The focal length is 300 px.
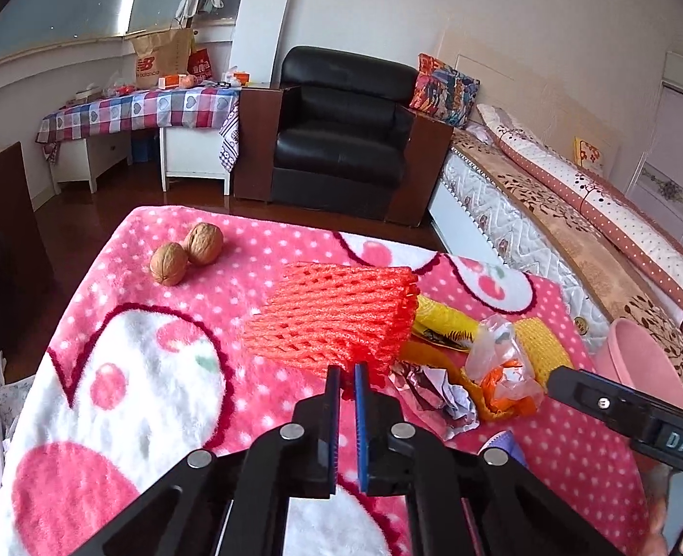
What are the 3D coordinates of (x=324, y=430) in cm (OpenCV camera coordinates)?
(-0.5, 4.1, 7.3)

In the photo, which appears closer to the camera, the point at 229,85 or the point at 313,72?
the point at 229,85

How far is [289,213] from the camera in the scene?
1.322m

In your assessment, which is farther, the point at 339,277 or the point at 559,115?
the point at 559,115

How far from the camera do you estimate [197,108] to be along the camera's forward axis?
3.421 feet

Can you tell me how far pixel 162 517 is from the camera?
0.130 feet

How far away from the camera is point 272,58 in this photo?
138.5 cm

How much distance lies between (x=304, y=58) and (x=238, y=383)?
177.0cm

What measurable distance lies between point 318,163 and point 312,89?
0.611 meters

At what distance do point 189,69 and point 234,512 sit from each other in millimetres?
2040

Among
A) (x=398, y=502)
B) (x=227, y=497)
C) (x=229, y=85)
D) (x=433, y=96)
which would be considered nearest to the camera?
(x=227, y=497)

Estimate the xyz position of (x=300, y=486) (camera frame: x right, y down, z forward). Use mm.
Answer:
(-10, 50, 59)

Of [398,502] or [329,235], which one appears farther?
[329,235]

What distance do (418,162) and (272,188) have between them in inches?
25.81

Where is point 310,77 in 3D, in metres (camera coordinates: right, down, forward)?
(-0.178, -1.119, 1.396)

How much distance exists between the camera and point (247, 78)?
123.5 centimetres

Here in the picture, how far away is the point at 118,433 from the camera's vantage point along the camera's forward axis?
0.120 m

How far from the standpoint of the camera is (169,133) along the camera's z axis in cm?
112.9

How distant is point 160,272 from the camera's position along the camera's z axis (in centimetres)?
20.1

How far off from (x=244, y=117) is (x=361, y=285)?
1215mm

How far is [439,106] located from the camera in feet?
4.571

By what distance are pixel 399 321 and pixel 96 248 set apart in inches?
52.53

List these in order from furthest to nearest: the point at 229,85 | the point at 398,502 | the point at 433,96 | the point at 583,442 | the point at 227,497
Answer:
the point at 433,96
the point at 229,85
the point at 583,442
the point at 398,502
the point at 227,497
